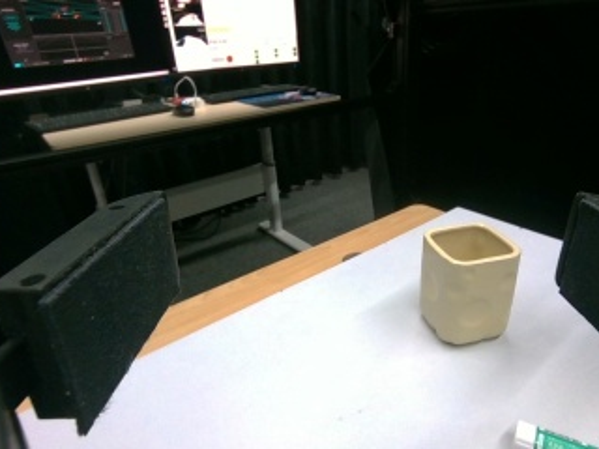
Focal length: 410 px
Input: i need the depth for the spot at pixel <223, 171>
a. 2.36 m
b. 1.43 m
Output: a
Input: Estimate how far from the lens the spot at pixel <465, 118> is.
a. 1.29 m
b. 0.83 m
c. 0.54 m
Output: a
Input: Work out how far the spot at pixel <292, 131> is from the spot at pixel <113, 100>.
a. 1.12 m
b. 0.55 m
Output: a
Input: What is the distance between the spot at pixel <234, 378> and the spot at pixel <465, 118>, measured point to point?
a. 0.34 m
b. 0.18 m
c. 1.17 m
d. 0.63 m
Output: c
